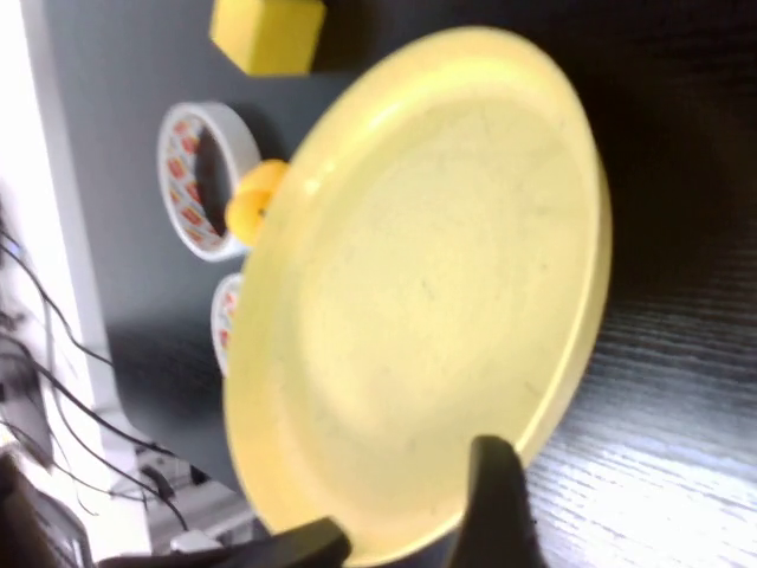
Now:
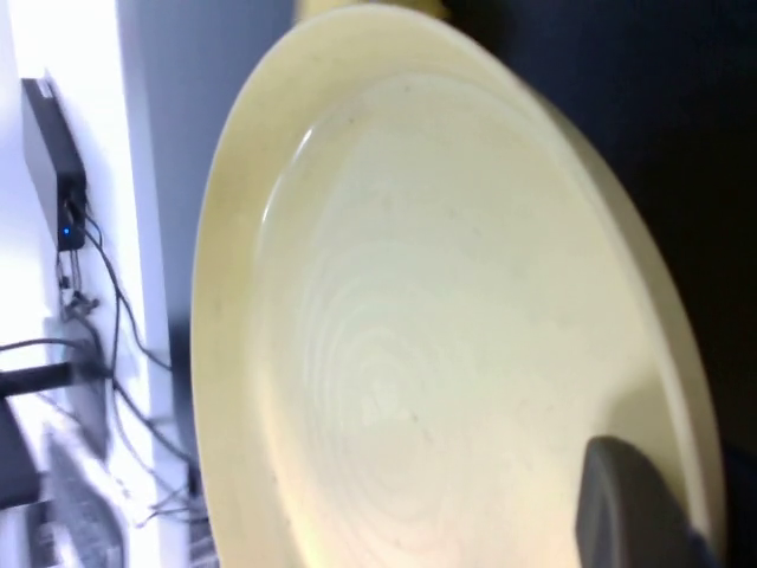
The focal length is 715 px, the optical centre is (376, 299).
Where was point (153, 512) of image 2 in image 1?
[109, 497]
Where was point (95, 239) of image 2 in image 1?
[15, 255]
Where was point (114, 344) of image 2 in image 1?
[46, 349]
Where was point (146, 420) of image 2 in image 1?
[91, 412]
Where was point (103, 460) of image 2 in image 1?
[50, 467]
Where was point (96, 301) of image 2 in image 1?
[21, 315]
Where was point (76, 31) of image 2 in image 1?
out of view
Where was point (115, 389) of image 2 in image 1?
[53, 393]
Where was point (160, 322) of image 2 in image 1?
[93, 314]
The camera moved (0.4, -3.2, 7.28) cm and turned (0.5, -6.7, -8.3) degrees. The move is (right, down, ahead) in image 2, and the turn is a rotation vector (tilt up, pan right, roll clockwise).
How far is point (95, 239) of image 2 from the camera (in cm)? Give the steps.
In image 1: (15, 255)
Lens distortion: small
Without the rotation = (15, 255) rotated by (-0.5, 6.7, 8.3) degrees = (123, 220)
Parallax in x = 123 - 95 = 28 px
Pixels from centre = 123 - 376 = -253 px
Depth = (focal length * move right - pixels from centre * move ahead) / parallax = (715 * 0.4 - (-253) * 7.28) / 28 = (286 - (-1841.84)) / 28 = 2127.84 / 28 = 76.0 cm
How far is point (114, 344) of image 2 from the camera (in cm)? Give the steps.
In image 1: (46, 349)
Lens distortion: small
Without the rotation = (46, 349) rotated by (-0.5, 6.7, 8.3) degrees = (138, 313)
Parallax in y = 313 - 344 = -31 px
Pixels from centre = 313 - 299 = 14 px
Depth = (focal length * move down - pixels from centre * move ahead) / parallax = (715 * (-3.2) - 14 * 7.28) / (-31) = (-2288 - 101.92) / (-31) = -2389.92 / (-31) = 77.1 cm
